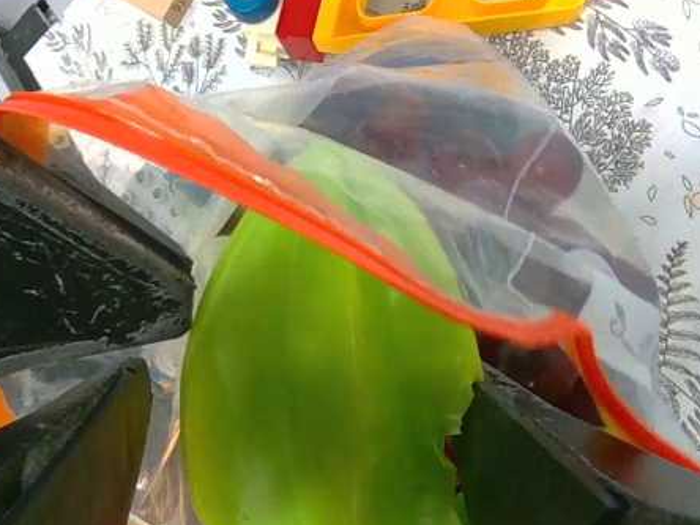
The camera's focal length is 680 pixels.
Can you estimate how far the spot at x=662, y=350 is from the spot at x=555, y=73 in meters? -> Around 0.138 m
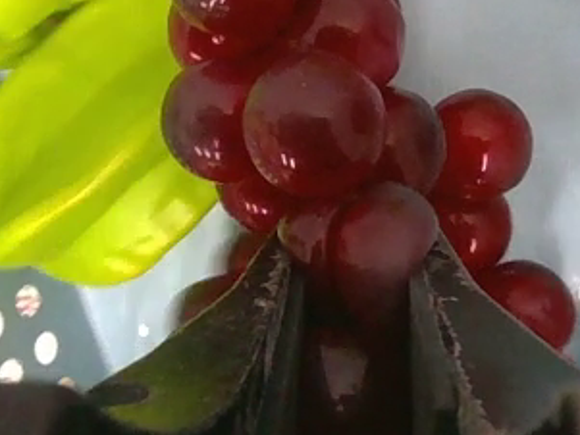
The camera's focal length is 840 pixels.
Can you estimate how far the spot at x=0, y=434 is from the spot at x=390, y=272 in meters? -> Around 0.084 m
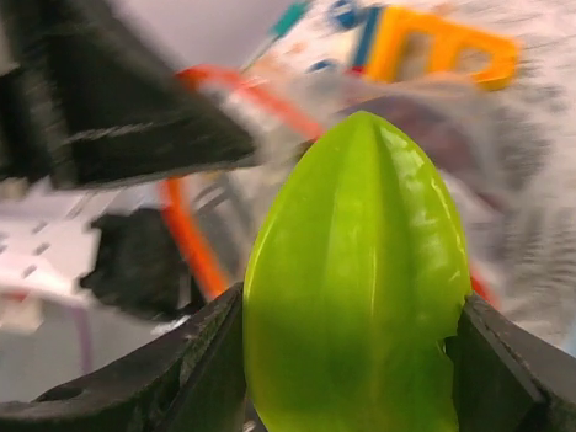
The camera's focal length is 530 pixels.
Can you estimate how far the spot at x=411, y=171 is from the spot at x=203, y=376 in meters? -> Around 0.062 m
